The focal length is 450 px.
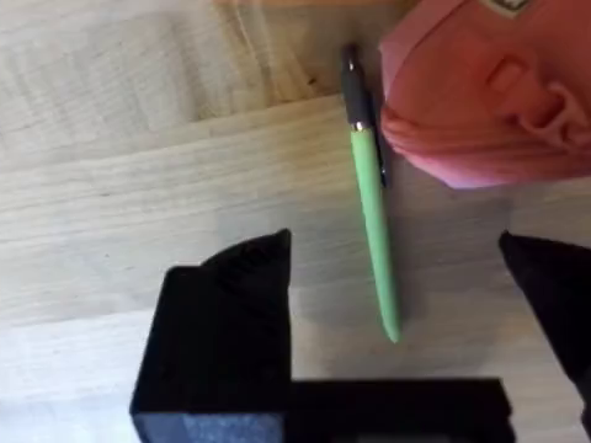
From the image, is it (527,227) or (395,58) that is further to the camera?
(527,227)

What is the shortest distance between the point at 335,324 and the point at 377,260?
0.150ft

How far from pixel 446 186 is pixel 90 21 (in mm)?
177

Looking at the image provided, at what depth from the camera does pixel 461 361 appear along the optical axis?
24.9cm

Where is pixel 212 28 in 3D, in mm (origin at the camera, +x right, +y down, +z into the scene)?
(-36, -83, 194)

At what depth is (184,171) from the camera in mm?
216

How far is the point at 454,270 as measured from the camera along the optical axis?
0.754ft

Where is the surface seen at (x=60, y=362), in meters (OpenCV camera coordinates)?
(-0.135, 0.081, 0.256)

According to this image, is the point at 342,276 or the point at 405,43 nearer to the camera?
the point at 405,43

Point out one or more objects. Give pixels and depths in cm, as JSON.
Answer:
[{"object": "tabletop", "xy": [49, 185], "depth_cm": 22.1}, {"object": "green pen", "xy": [372, 222], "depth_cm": 21.6}, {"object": "pink bag", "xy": [507, 100], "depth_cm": 14.7}]

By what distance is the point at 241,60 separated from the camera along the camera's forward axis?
0.651ft

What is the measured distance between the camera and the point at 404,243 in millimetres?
226

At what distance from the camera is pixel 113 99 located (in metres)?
0.206

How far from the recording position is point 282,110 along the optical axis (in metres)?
0.205

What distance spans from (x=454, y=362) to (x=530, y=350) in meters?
0.041

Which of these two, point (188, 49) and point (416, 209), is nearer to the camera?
point (188, 49)

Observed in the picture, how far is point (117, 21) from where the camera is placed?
0.194m

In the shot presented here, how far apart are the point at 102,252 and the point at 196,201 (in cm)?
5.8
